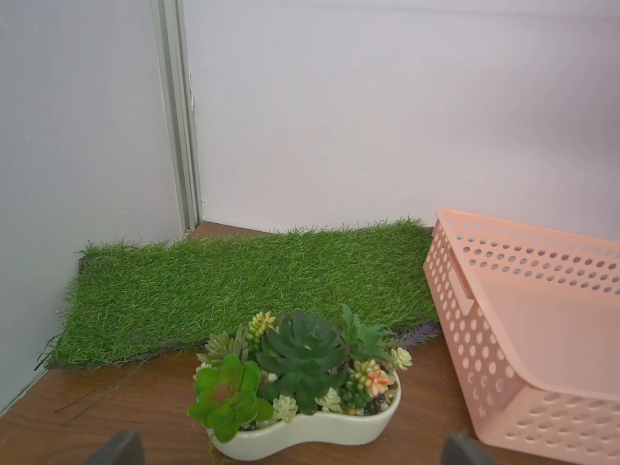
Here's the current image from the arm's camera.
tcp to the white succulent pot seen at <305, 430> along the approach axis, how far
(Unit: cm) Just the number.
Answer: 9.4
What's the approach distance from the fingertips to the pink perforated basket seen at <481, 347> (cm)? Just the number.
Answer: 13.7
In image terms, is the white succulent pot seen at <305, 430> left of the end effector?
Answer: no
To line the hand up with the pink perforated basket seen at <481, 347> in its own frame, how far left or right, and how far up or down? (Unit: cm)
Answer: right by 16.3, then down by 9.3
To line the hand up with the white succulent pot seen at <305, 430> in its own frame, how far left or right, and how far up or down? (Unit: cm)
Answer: right by 1.4, then down by 13.2
